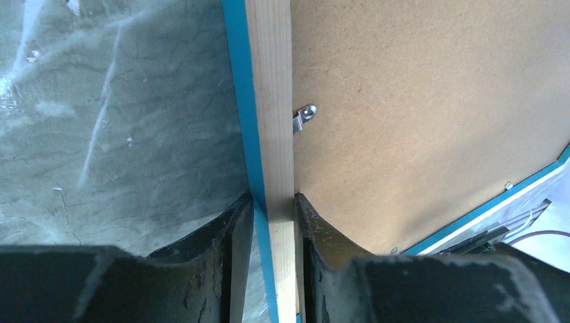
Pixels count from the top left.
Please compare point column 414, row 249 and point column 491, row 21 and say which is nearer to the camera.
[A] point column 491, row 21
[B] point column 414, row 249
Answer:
A
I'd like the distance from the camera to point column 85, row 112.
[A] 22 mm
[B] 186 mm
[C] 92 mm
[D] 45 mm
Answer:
C
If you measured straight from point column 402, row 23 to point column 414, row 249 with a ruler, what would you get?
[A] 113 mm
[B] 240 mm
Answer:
B
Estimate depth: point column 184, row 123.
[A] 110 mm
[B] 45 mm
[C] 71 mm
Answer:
A
